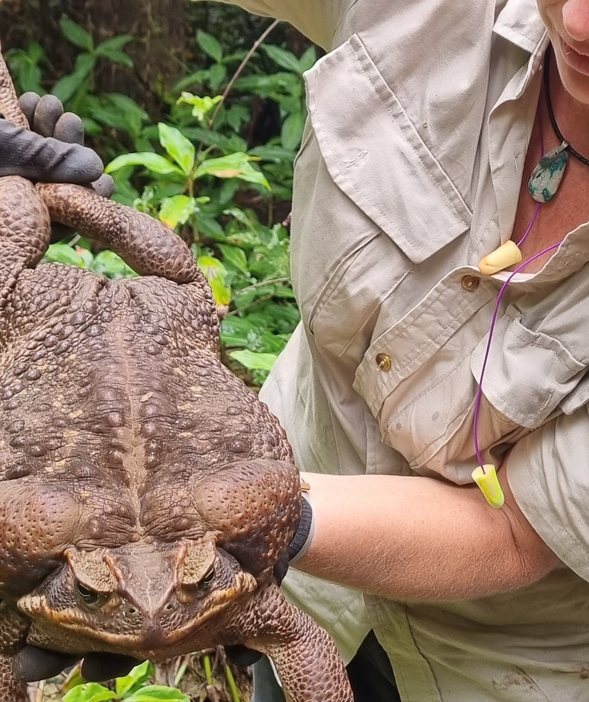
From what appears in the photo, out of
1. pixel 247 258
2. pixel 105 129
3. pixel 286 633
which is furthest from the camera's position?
pixel 105 129

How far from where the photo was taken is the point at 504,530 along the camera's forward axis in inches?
88.8

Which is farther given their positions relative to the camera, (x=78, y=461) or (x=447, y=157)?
(x=447, y=157)

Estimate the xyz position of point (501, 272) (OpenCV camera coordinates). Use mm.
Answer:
(397, -150, 2231)

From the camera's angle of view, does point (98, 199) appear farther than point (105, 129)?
No

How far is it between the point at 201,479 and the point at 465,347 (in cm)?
75

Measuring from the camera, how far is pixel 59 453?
175cm

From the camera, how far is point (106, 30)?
649cm

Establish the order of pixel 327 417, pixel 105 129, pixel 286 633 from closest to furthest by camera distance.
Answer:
pixel 286 633, pixel 327 417, pixel 105 129

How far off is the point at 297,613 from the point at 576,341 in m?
0.73

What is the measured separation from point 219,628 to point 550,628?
910 millimetres

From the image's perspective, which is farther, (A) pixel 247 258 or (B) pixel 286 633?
(A) pixel 247 258

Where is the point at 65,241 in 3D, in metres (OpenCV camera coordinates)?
(-0.61, -0.29, 3.08)

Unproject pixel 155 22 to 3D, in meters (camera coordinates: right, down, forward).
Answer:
(-0.78, -1.83, 6.49)

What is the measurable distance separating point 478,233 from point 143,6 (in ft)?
15.2

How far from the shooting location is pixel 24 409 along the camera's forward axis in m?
1.82

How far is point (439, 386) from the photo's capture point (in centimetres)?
232

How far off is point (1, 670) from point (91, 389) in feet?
1.96

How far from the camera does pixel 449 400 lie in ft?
7.59

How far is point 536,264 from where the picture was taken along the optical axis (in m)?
2.24

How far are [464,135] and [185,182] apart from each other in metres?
2.50

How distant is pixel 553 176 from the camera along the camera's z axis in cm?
227

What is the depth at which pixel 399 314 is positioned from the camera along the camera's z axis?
91.0 inches
